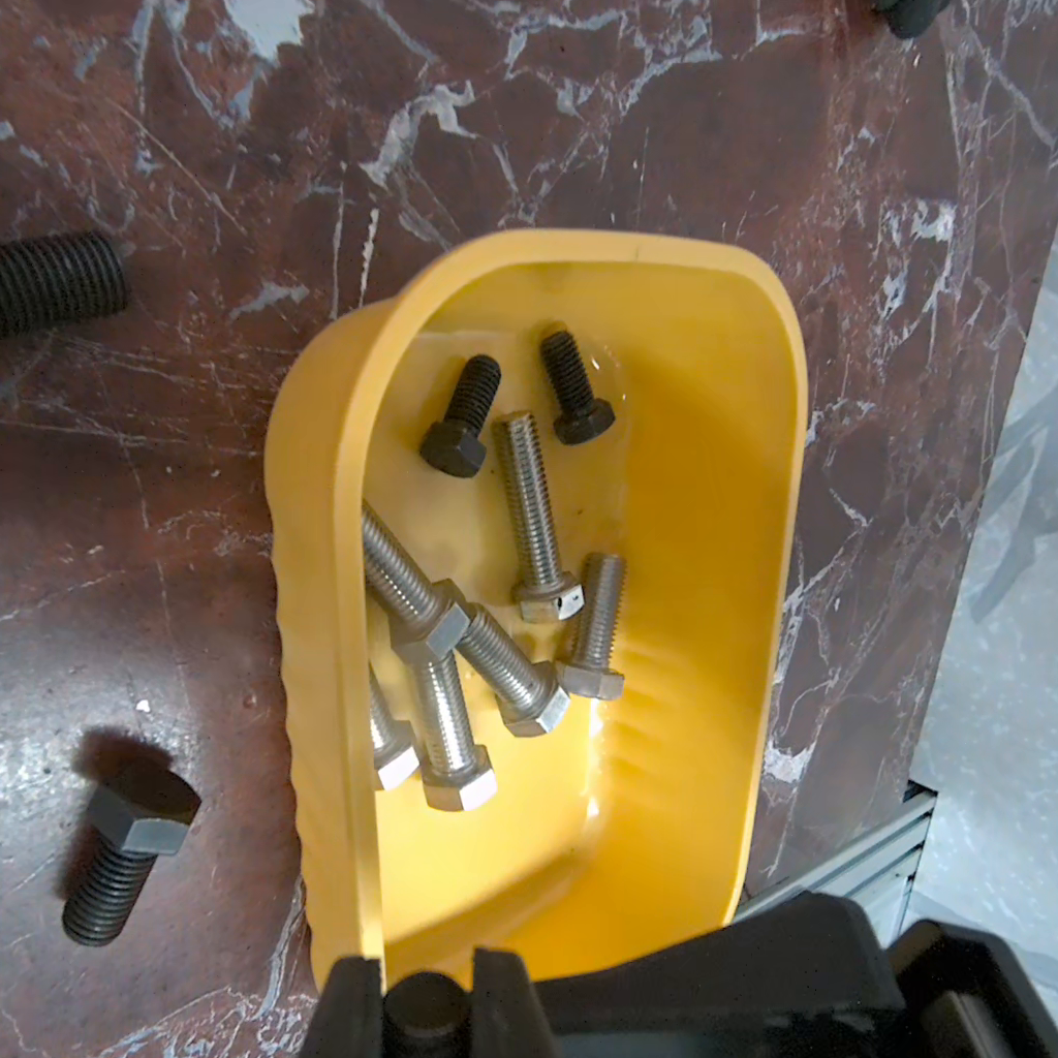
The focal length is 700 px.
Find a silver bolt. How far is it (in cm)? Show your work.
Pixel: (546, 593)
Opposite edges: (499, 420), (555, 620)
Apparent size = √((555 - 499)² + (620 - 420)²) = 208 px
Physical size ≈ 6.5 cm
Depth = focal length × physical size / apparent size = 700 × 6.5 / 208 = 21.9 cm
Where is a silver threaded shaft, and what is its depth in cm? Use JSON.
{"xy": [600, 567], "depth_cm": 25.8}
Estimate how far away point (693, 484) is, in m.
0.241
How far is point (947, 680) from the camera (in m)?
0.601
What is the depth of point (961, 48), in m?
0.343
